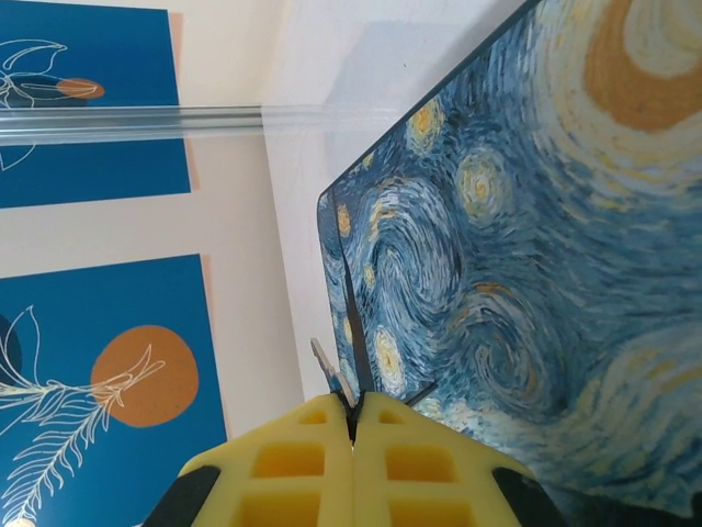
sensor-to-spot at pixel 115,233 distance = 708 mm
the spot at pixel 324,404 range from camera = 84 mm
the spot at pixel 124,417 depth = 678 mm
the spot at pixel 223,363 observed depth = 735 mm
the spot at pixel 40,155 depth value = 685 mm
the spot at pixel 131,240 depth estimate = 714 mm
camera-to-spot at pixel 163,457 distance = 690 mm
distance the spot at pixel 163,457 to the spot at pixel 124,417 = 90 mm
